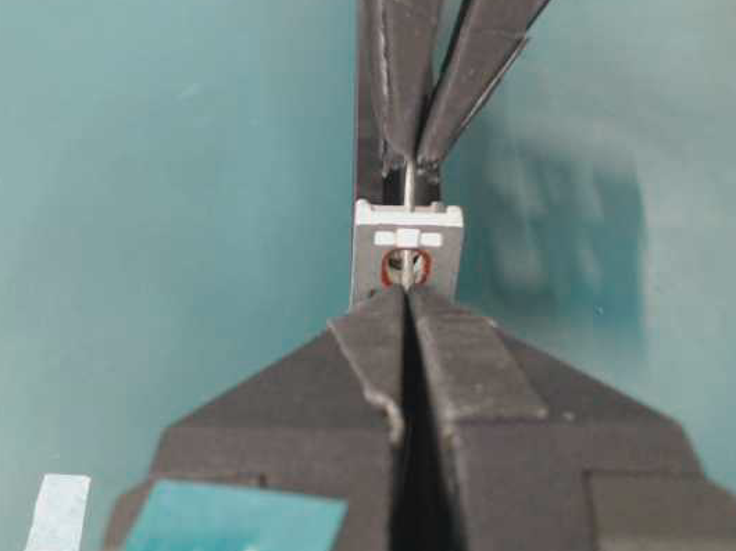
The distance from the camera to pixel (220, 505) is 7.3cm.
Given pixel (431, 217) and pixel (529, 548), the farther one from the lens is pixel (431, 217).
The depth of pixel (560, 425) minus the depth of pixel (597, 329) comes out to -13.9cm.
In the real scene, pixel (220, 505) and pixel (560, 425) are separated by 3.3cm, point to point.
